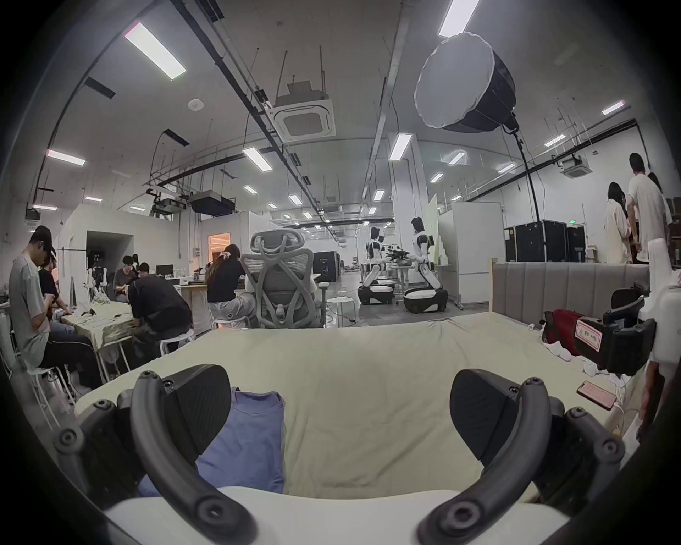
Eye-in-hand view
Which is farther from the spot the photo was taken from, the point at (400,225) or the point at (481,310)?
That would be the point at (400,225).

Of the two, the point at (320,408) and the point at (314,222), which one is farther back?
It's the point at (314,222).

closer to camera: the point at (469,243) or the point at (329,205)?
Should be the point at (469,243).

Estimate how far the point at (469,243) lies from the point at (400,225) in the physical scene.
Close to 3.17 m.

Is the point at (224,432) less than 0.17 m out from the lens?
No.

Can you measure the point at (224,432) to the point at (481,310)?
I'd say 3.35 m.

